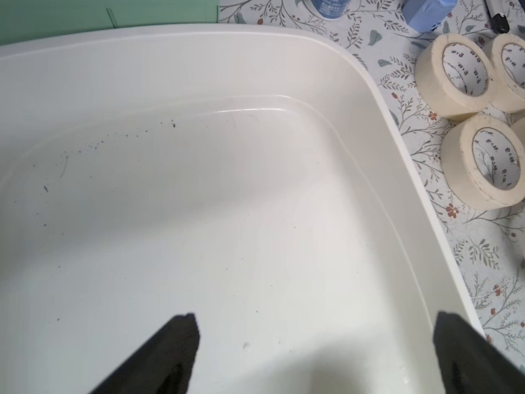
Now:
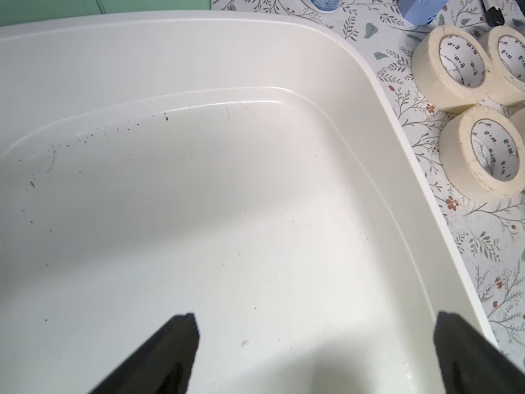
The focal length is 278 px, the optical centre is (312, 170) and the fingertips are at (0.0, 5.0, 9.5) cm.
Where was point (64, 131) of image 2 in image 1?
[76, 138]
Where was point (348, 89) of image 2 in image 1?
[350, 97]
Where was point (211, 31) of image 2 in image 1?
[216, 44]
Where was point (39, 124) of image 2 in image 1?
[52, 132]
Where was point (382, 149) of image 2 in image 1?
[382, 157]
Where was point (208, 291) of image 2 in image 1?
[209, 292]
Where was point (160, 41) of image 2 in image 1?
[167, 53]
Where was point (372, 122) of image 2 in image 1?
[372, 132]
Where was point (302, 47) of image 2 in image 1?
[305, 58]
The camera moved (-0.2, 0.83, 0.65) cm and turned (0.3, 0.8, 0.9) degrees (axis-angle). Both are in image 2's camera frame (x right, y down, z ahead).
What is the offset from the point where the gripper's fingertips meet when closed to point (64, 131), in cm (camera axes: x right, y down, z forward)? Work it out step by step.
In image 1: (76, 138)
Lens distortion: small, but non-square pixels can throw off triangulation
Depth ≈ 22.9 cm
Right of the camera ≈ -20.4 cm
Down from the camera ≈ -3.0 cm
From the fingertips = (right, down, depth) − fingertips = (-20.4, -3.0, 22.9) − (0.0, 5.0, 9.5) = (-20.4, -8.0, 13.4) cm
Would closing now pinch that exact spot? no
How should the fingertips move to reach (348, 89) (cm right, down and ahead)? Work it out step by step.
In image 1: (350, 97)
Lens distortion: small
Corrected for the turn = (350, 97) rotated by (-0.3, -0.8, -0.9) degrees = (345, 98)
Shift in y = 98 − 89 = 9 px, too small to triangulate
Depth ≈ 26.5 cm
Right of the camera ≈ 3.5 cm
Down from the camera ≈ -7.3 cm
From the fingertips = (right, down, depth) − fingertips = (3.5, -7.3, 26.5) − (0.0, 5.0, 9.5) = (3.5, -12.3, 17.0) cm
Would closing now pinch that exact spot? no
